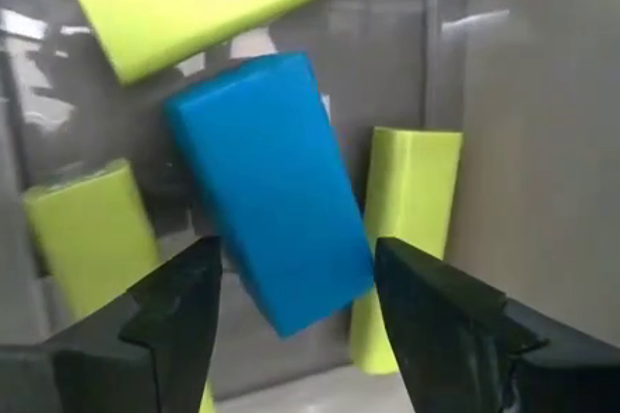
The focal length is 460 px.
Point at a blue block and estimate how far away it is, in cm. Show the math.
Pixel: (249, 122)
Edge pixels: (217, 221), (342, 164)
Apparent size = √((342 - 217)² + (221 - 164)²) = 137 px
Real size ≈ 3.0 cm
Depth = focal length × real size / apparent size = 460 × 3.0 / 137 = 10.1 cm
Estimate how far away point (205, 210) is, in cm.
12.6
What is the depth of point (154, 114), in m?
0.118
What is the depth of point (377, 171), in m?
0.128
